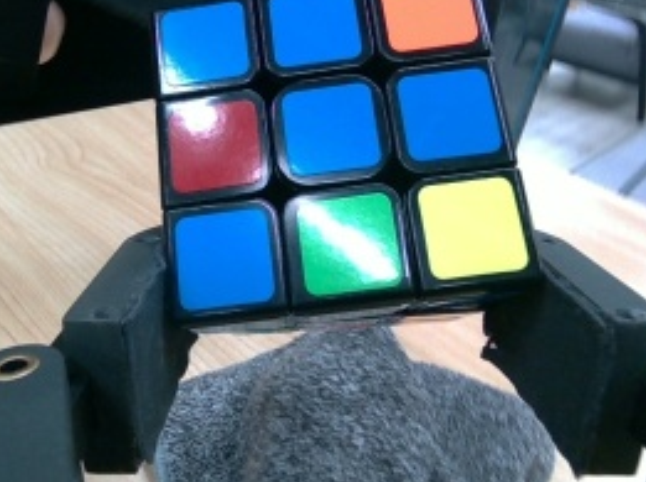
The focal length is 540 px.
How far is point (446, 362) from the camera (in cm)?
27.4
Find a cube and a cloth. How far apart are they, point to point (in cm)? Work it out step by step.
Cube: at (335, 144), depth ≈ 8.0 cm
Cloth: at (355, 433), depth ≈ 16.3 cm
Offset in the image plane ≈ 7.6 cm
Depth offset = 16.3 − 8.0 = 8.3 cm
Distance = √(offset in the image plane² + depth offset²) = √(7.6² + 8.3²) = 11.3 cm
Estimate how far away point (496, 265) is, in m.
0.07
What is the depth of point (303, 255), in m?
0.08
